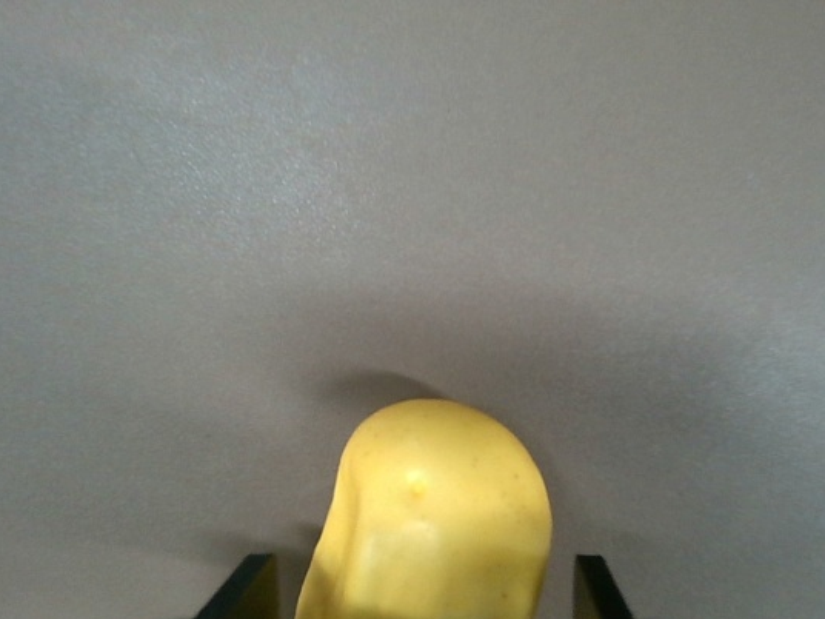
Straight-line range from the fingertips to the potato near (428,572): 5.0 centimetres.
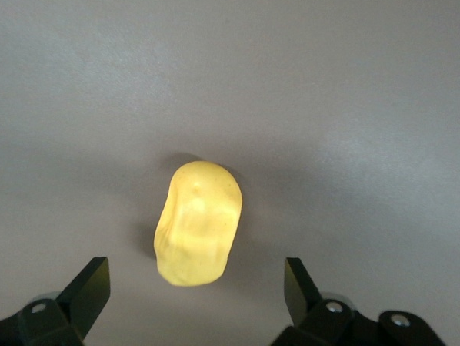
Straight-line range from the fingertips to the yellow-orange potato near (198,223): 3.0 centimetres.
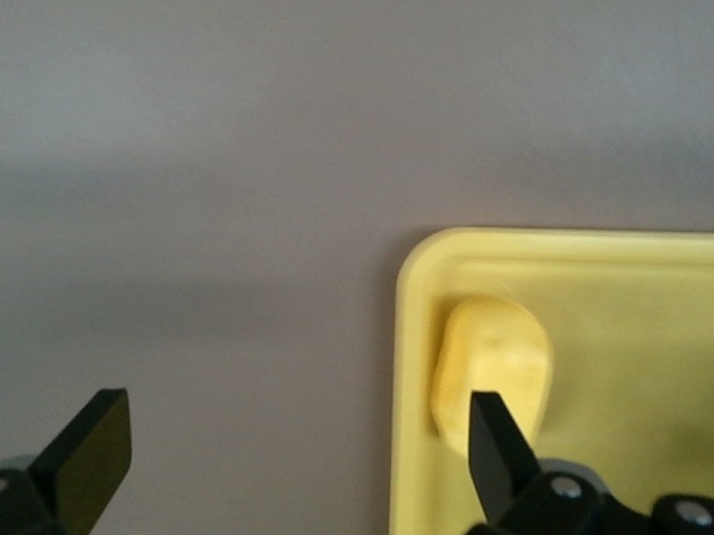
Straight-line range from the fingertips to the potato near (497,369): 18.3 centimetres.
